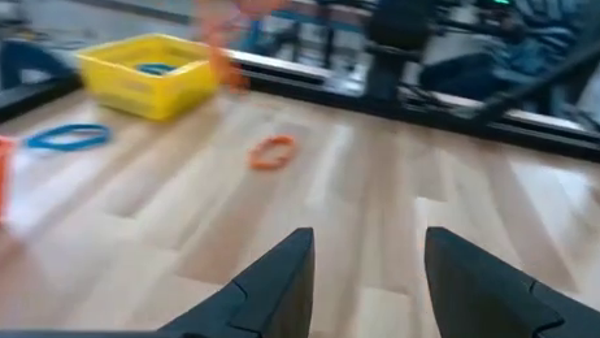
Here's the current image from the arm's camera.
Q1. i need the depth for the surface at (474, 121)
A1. 57.5 cm

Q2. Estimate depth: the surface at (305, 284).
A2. 8.7 cm

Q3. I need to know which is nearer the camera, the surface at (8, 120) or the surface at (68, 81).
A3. The surface at (8, 120)

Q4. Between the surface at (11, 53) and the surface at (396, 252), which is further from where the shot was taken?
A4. The surface at (11, 53)

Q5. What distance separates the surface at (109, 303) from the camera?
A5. 25.8 cm

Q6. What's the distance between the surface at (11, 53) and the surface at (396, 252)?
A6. 48.9 cm

